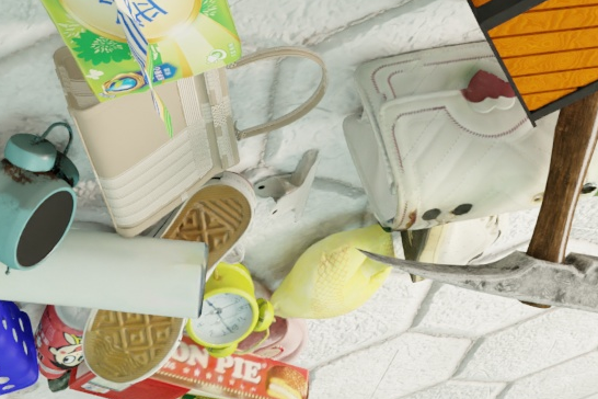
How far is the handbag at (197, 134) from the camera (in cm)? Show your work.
Edges: (57, 78), (327, 78)
Actual size across the view ≈ 20.9 cm
Size in pixels = 327 − 57 = 270 px
Focal length ≈ 1000 px
Distance from the camera = focal length × actual size ÷ size in pixels = 1000 × 20.9 ÷ 270 = 77.4 cm
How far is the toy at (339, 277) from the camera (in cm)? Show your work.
Edges: (270, 298), (394, 251)
Actual size across the view ≈ 14.2 cm
Size in pixels = √((394 − 270)² + (298 − 251)²) = 133 px
Distance from the camera = focal length × actual size ÷ size in pixels = 1000 × 14.2 ÷ 133 = 106.8 cm
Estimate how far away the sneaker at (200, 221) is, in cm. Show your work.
Edges: (248, 183), (92, 373)
Actual size across the view ≈ 22.8 cm
Size in pixels = √((248 − 92)² + (373 − 183)²) = 246 px
Distance from the camera = focal length × actual size ÷ size in pixels = 1000 × 22.8 ÷ 246 = 92.7 cm
